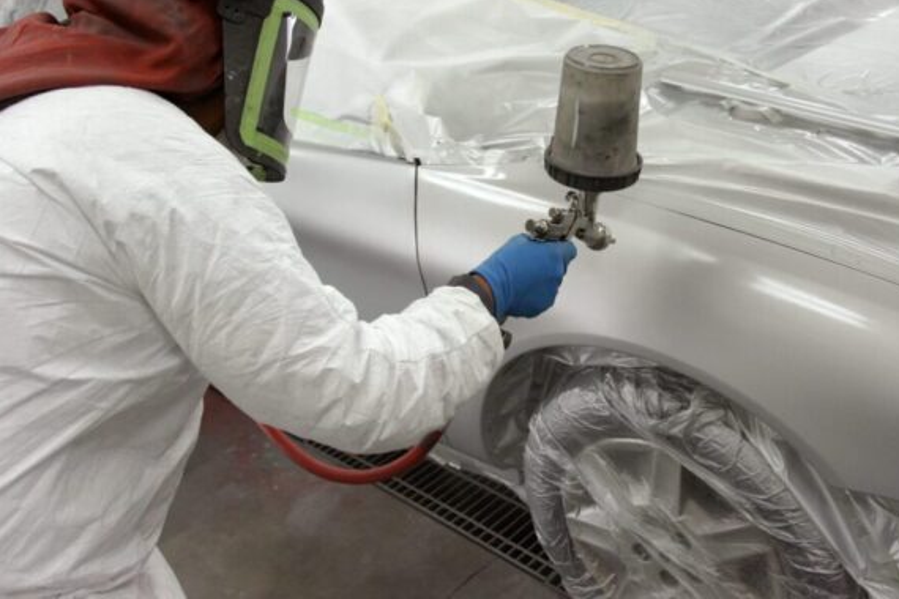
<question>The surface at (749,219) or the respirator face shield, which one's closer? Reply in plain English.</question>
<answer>Going with the respirator face shield.</answer>
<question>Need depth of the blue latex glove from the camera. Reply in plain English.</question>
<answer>Approximately 4.7 feet.</answer>
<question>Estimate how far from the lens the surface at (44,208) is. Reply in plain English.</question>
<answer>Approximately 3.9 feet.</answer>
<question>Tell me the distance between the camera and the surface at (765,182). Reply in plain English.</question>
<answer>Depth: 5.1 feet.</answer>
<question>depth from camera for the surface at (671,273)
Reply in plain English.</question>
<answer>Close to 5.0 feet.</answer>
